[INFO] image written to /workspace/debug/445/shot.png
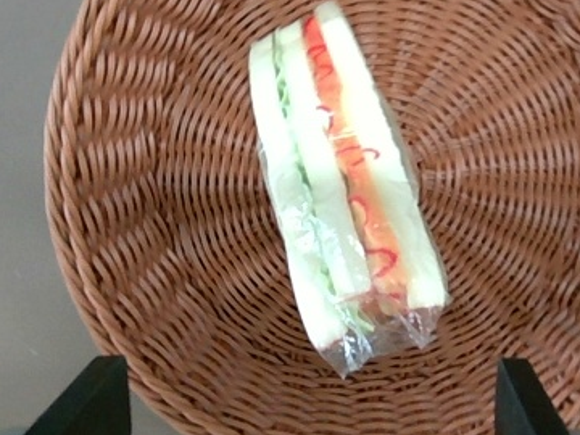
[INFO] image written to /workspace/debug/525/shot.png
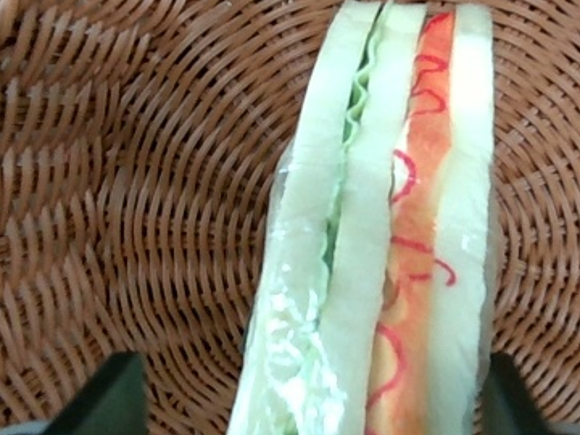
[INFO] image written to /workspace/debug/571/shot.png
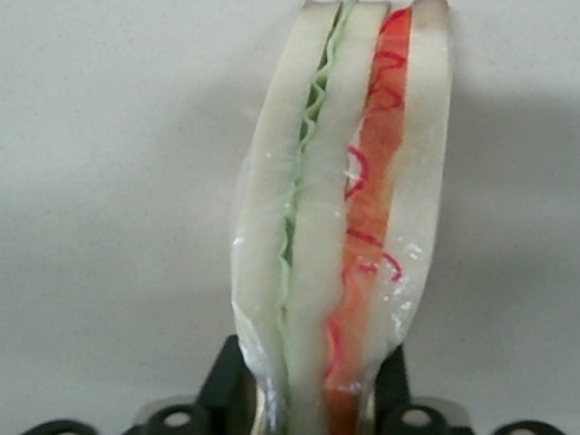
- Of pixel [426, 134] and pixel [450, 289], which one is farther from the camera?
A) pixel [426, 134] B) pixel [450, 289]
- B) pixel [450, 289]
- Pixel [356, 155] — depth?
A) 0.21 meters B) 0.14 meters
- B) 0.14 meters
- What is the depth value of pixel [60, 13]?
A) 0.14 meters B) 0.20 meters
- B) 0.20 meters
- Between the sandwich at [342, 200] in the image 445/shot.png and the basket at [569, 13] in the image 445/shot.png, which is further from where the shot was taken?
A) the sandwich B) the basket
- B) the basket
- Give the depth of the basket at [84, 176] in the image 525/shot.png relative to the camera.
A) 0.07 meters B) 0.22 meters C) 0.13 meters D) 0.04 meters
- B) 0.22 meters
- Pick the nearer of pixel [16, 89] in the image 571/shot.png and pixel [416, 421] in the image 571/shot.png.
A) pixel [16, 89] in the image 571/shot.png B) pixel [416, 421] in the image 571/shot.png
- B) pixel [416, 421] in the image 571/shot.png
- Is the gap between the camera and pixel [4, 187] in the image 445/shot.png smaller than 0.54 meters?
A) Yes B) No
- A) Yes
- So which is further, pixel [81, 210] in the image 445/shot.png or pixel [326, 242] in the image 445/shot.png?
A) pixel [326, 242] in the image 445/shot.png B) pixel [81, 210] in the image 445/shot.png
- B) pixel [81, 210] in the image 445/shot.png
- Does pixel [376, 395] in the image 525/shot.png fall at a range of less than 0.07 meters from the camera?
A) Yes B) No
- B) No
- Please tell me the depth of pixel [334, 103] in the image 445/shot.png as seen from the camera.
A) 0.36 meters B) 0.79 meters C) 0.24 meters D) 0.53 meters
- C) 0.24 meters
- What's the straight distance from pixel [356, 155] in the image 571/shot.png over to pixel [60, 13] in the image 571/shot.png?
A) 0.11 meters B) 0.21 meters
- A) 0.11 meters
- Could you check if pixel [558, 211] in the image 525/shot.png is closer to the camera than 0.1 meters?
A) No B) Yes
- A) No
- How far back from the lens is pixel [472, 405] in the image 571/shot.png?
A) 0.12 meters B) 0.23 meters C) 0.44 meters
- B) 0.23 meters
